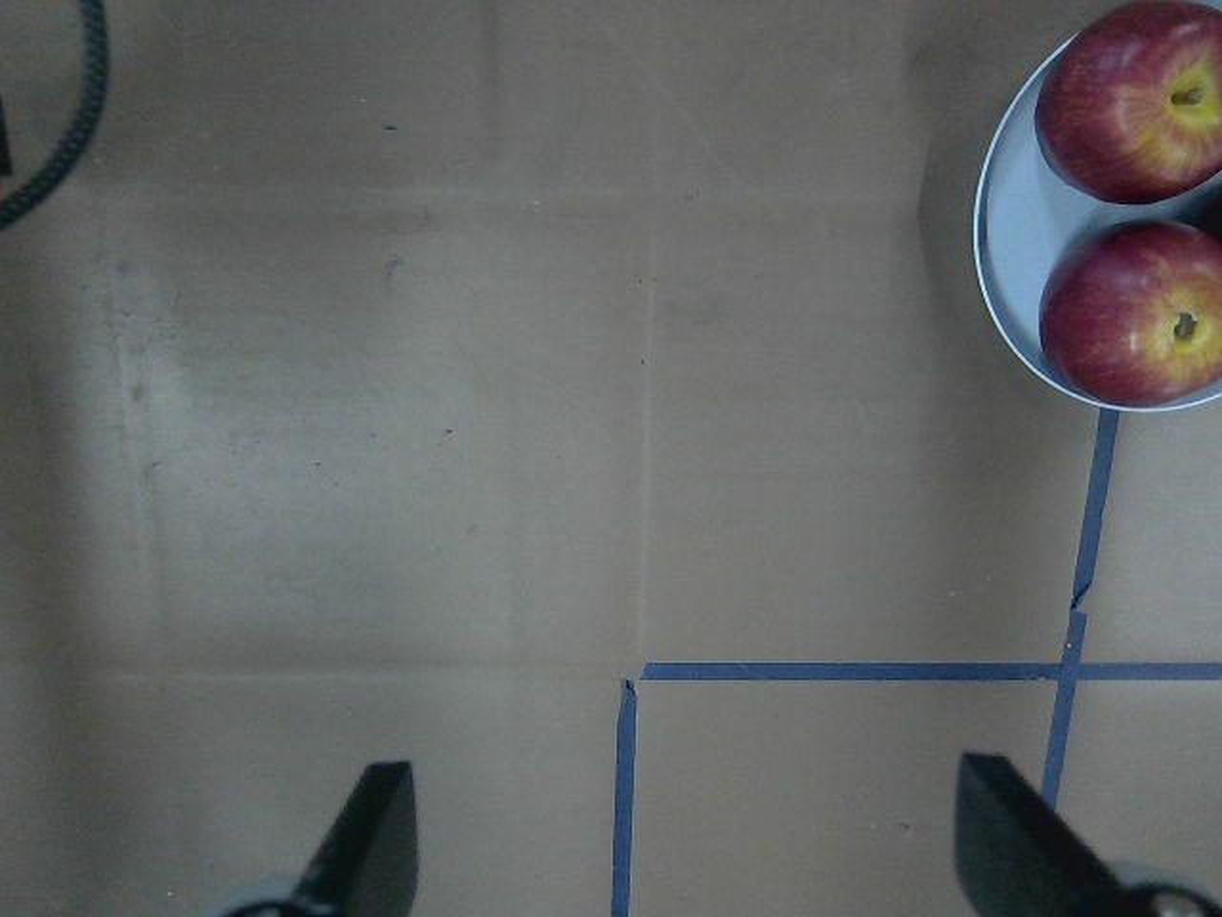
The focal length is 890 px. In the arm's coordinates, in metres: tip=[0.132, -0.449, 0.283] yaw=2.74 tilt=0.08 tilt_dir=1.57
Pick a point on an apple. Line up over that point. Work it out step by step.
Apple: pixel (1131, 310)
Where the gripper would land: (625, 476)
Error right in the picture ~ 0.207 m
Error up in the picture ~ 0.078 m
Picture right, in the arm's axes = (cos(yaw), sin(yaw)) = (cos(2.74), sin(2.74)) = (-0.920, 0.391)
Picture up, in the arm's axes = (-sin(yaw), cos(yaw)) = (-0.391, -0.920)
Move = error right * picture right + error up * picture up = 0.207 * (-0.920, 0.391) + 0.078 * (-0.391, -0.920) = (-0.221, 0.009) m
Goal = tip + move = (0.132, -0.449) + (-0.221, 0.009) = (-0.089, -0.440) m
Length of the move = sqrt((-0.221)**2 + 0.009**2) = 0.221 m
Lined up already (within 0.02 m)? 0.221 >= 0.02, so no
